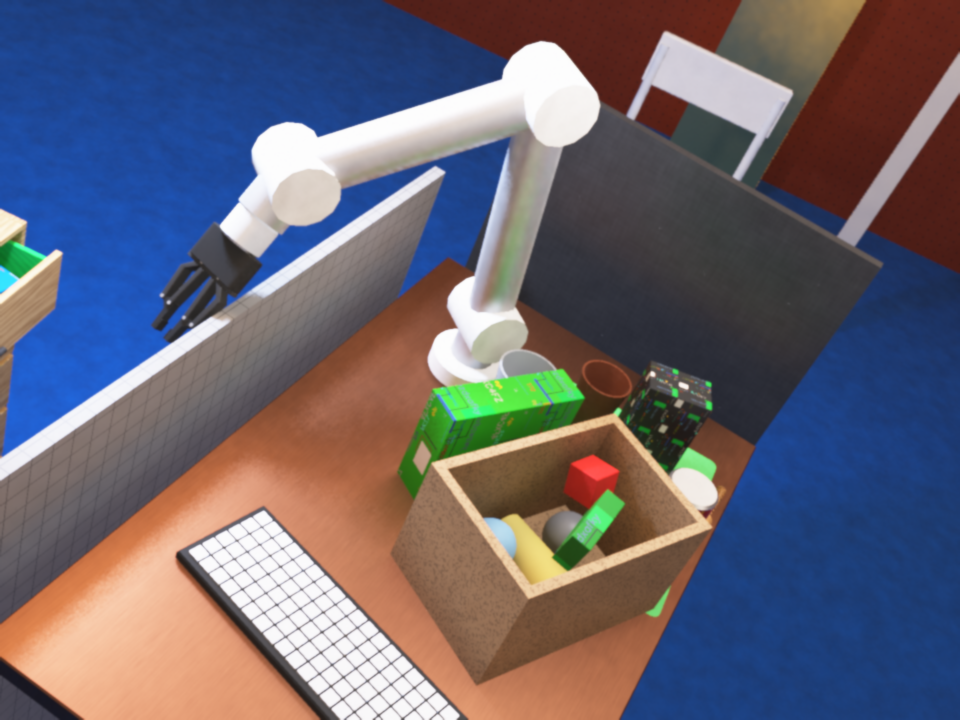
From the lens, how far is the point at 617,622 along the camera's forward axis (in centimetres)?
144.1

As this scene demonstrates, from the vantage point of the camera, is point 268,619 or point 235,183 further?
point 235,183

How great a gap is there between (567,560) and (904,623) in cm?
205.0

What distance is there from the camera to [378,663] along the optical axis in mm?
1263

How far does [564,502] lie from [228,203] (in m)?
2.181

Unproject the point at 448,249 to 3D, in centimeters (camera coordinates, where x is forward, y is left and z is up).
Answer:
(366.2, 10.2, 35.7)

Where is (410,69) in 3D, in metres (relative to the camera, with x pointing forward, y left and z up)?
(4.512, 0.277, 1.158)

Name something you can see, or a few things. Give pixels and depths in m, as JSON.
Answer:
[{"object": "cup", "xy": [605, 384], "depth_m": 1.692}, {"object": "keyboard", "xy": [310, 625], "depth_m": 1.270}]

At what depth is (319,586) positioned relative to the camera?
1.314 meters

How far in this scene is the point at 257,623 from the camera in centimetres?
124.9

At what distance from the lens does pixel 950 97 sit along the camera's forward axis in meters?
3.306

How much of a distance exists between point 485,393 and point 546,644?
320 millimetres

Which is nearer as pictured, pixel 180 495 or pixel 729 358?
pixel 180 495

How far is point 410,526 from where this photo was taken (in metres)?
1.360

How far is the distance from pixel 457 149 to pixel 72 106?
2534 millimetres

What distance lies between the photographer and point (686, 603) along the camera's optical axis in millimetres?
2853

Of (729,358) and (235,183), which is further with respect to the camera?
(235,183)

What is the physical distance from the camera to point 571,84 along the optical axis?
1.340 meters
